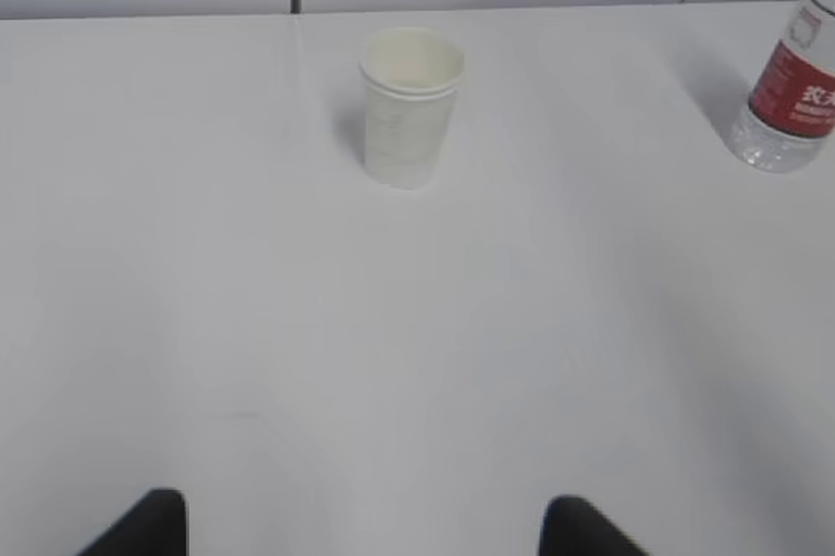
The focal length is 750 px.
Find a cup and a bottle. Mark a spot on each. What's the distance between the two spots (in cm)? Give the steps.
Cup: at (412, 66), depth ≈ 51.6 cm
Bottle: at (798, 100), depth ≈ 51.7 cm
Gap in the image plane ≈ 26.2 cm
Depth gap = 51.7 - 51.6 = 0.1 cm
Distance = sqrt(gap in the image plane^2 + depth gap^2) = sqrt(26.2^2 + 0.1^2) = 26.2 cm
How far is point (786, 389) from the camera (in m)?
0.433
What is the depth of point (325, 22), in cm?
66.6
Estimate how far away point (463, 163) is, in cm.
55.0
